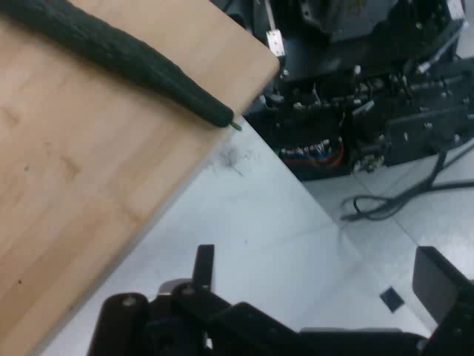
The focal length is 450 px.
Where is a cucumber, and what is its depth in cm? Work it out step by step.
Location: (126, 52)
Edges: (110, 71), (129, 34)
Span in the image = sqrt((129 - 110)**2 + (71 - 34)**2) = 42 px
Real span ~ 3.5 cm
Distance from the camera = focal length * real span / span in the image = 450 * 3.5 / 42 = 37.5 cm
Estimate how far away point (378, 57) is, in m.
0.721
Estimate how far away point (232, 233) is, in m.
0.391
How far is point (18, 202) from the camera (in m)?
0.382
